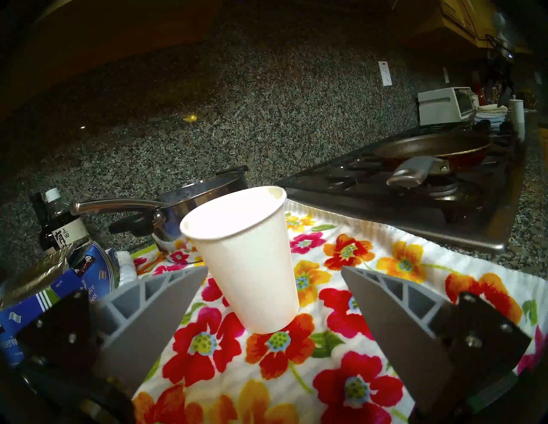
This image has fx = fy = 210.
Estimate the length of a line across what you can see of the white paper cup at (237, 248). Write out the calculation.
Real size ≈ 12.1 cm
Opposite edges: (231, 193), (246, 329)
Size in the image = √((246 − 231)² + (329 − 193)²) = 137 px
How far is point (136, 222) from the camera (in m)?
0.249
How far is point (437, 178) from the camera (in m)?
0.287
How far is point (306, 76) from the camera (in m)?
0.649
